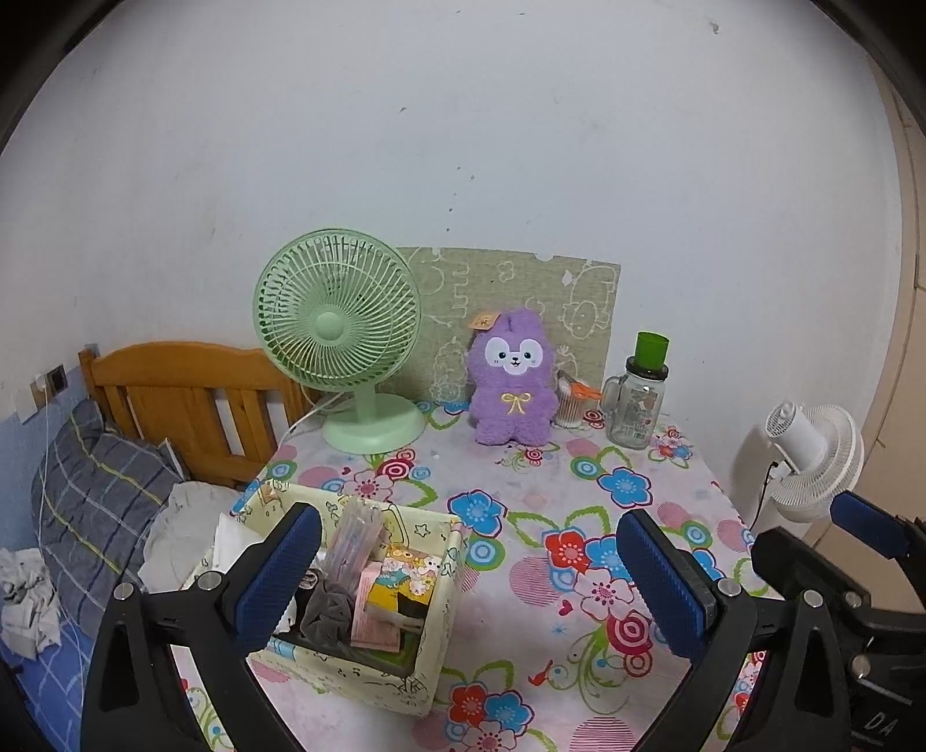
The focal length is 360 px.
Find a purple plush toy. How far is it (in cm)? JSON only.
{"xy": [513, 379], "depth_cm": 49.9}
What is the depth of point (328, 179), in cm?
47.1
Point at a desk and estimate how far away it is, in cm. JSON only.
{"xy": [579, 608], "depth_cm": 27.6}
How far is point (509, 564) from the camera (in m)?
0.327
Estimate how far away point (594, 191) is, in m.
0.466
